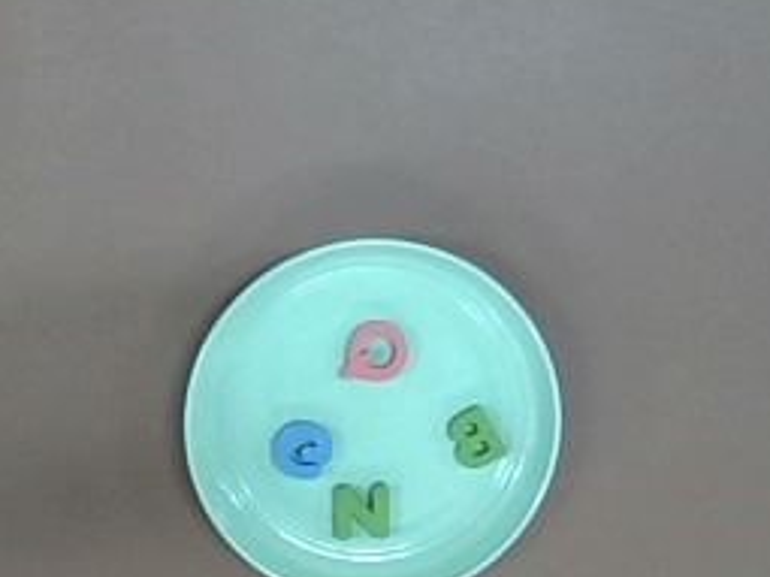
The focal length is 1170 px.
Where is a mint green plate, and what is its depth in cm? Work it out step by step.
Position in the image: (375, 388)
Edge pixels: (185, 421), (560, 421)
Size in pixels = 560 - 185 = 375 px
Physical size ~ 19.8 cm
Depth = focal length * physical size / size in pixels = 1170 * 19.8 / 375 = 61.8 cm
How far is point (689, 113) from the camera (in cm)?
60.8
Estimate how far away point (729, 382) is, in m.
0.634
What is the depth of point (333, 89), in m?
0.606
